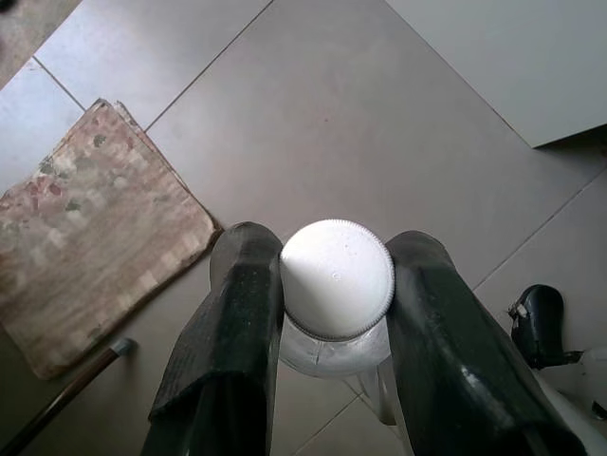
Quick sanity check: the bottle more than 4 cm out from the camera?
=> Yes.
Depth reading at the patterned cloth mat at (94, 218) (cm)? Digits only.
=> 68.0
